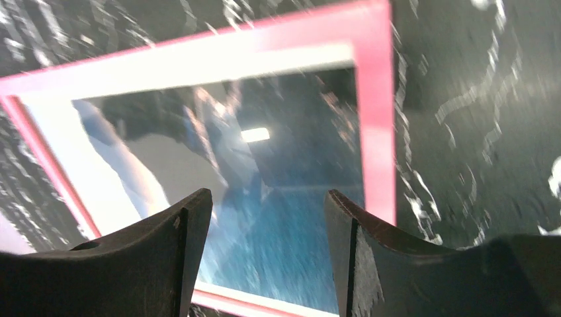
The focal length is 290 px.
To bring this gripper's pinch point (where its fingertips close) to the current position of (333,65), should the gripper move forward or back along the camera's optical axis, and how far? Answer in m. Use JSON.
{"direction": "forward", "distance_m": 0.049}

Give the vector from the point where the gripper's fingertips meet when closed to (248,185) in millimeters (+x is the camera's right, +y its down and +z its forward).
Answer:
(-24, 6, 134)

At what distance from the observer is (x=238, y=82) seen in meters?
0.23

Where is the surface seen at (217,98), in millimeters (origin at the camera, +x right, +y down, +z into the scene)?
(-54, -55, 247)

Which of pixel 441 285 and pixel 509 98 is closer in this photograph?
pixel 441 285

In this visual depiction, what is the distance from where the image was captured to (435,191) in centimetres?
21.6

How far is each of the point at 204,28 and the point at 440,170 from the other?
8.14 inches

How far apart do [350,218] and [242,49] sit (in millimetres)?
167

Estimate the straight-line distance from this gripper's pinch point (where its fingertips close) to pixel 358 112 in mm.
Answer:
102

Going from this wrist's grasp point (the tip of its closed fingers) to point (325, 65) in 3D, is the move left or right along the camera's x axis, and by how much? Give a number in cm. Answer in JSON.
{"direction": "right", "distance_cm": 3.9}

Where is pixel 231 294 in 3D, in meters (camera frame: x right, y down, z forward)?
(-0.068, 0.183, 0.393)

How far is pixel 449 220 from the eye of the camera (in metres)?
0.22

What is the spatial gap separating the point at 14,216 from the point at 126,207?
36.5 centimetres

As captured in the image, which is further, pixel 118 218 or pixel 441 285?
pixel 118 218

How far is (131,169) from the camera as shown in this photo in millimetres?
342

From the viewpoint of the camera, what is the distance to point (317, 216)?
27.0cm

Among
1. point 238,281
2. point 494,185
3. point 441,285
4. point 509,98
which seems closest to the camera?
point 441,285

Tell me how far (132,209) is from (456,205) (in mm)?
375

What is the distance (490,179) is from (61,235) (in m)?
0.65

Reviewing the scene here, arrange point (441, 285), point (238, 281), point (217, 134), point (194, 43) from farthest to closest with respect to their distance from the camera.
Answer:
point (238, 281) > point (217, 134) > point (194, 43) > point (441, 285)

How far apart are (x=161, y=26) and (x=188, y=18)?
3.0 centimetres

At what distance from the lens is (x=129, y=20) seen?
0.24 meters

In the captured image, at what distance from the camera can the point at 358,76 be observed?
0.644ft

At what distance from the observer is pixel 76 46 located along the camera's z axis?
0.917 ft

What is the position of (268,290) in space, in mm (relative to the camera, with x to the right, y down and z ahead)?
(-16, 162, 360)

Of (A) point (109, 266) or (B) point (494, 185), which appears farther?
(B) point (494, 185)

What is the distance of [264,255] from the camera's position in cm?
32.9
